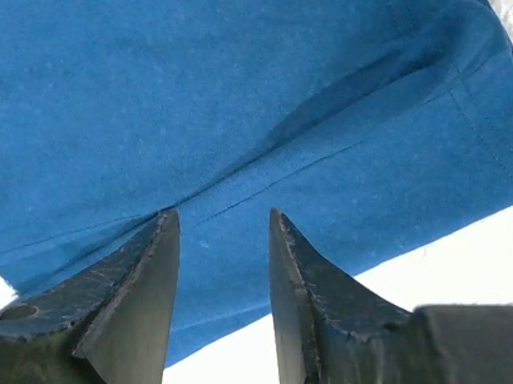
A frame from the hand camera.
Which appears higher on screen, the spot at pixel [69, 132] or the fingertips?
In the image, the spot at pixel [69, 132] appears higher than the fingertips.

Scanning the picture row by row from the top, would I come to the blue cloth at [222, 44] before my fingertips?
Yes.

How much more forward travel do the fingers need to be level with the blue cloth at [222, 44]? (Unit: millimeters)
Looks like 93 mm.

